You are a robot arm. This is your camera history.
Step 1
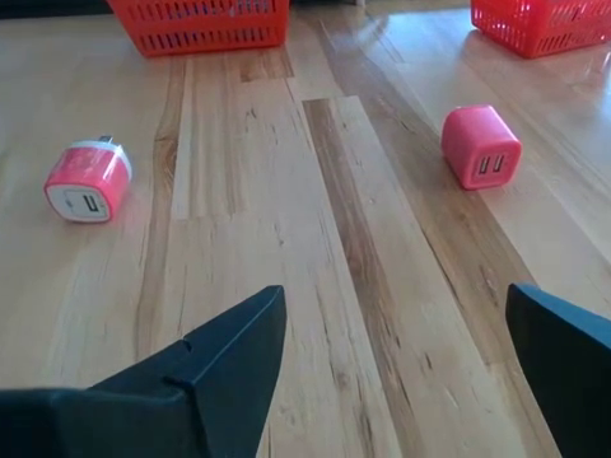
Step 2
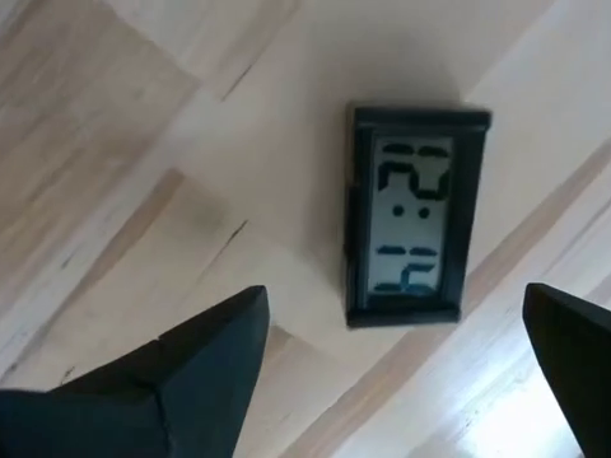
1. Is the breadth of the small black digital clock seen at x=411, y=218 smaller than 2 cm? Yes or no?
no
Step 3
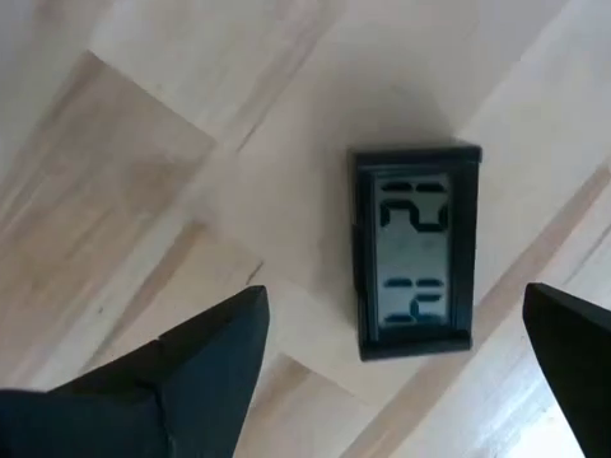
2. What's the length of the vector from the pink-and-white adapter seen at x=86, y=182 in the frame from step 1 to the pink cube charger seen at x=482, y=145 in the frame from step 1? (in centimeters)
roughly 20.5 cm
